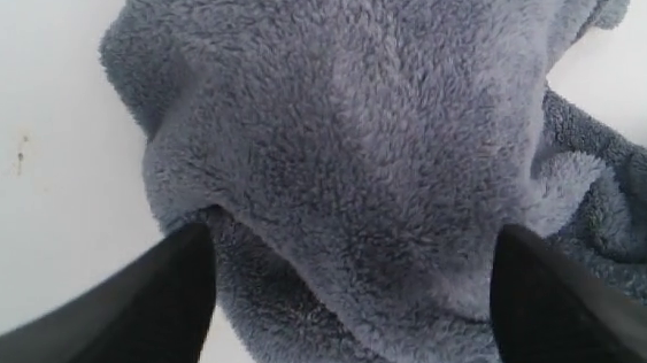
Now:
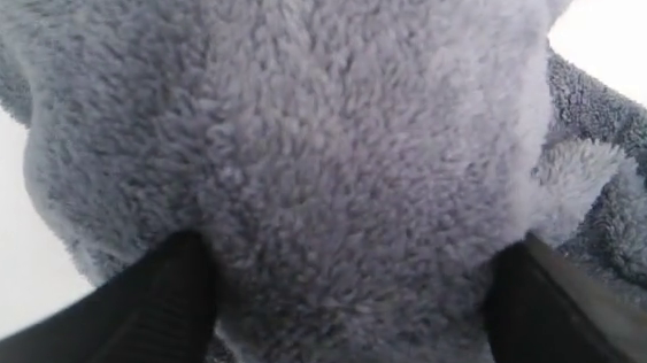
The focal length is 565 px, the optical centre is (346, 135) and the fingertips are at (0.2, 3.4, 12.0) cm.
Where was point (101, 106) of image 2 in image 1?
[253, 94]
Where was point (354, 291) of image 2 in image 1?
[421, 226]
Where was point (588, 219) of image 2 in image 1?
[578, 212]
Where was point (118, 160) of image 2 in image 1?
[256, 127]
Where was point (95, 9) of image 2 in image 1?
[257, 35]
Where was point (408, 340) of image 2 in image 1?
[453, 269]
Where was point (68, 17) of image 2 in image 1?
[229, 36]
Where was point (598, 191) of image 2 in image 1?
[586, 187]
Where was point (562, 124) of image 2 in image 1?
[557, 144]
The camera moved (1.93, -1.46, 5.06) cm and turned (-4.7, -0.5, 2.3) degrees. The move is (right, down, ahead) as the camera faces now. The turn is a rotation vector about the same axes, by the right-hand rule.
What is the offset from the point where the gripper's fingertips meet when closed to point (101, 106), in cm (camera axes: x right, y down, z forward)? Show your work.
In image 1: (253, 94)
Lens distortion: small
With the camera's turn undone = (253, 94) rotated by (4.7, 0.5, -2.3) degrees = (255, 51)
Parallax in x = 255 - 101 = 154 px
Pixels from centre = 255 - 346 = -91 px
Depth = (focal length × move right - pixels from centre × move ahead) / parallax = (565 × 1.93 - (-91) × 5.06) / 154 = (1090.45 - (-460.46)) / 154 = 1550.91 / 154 = 10.1 cm
Right of the camera = (x - centre x) × depth / focal length = (101 - 346) × 10.1 / 565 = -4.4 cm
Down from the camera = (y - centre y) × depth / focal length = (106 - 135) × 10.1 / 565 = -0.5 cm
Offset = (right, down, depth) - fingertips = (-4.4, -0.5, 10.1) - (0.2, 3.4, 12.0) = (-4.6, -3.9, -1.9) cm
Between the fingers? no
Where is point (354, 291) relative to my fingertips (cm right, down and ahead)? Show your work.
In image 1: (421, 226)
Lens distortion: small
With the camera's turn undone = (421, 226) rotated by (4.7, 0.5, -2.3) degrees = (428, 176)
Parallax in y = 176 - 291 = -115 px
Pixels from centre = 176 - 135 = 41 px
Depth = (focal length × move down - pixels from centre × move ahead) / parallax = (565 × (-1.46) - 41 × 5.06) / (-115) = (-824.9 - 207.46) / (-115) = -1032.36 / (-115) = 9.0 cm
Right of the camera = (x - centre x) × depth / focal length = (354 - 346) × 9.0 / 565 = 0.1 cm
Down from the camera = (y - centre y) × depth / focal length = (291 - 135) × 9.0 / 565 = 2.5 cm
Offset = (right, down, depth) - fingertips = (0.1, 2.5, 9.0) - (0.2, 3.4, 12.0) = (-0.1, -0.9, -3.0) cm
Between the fingers? no
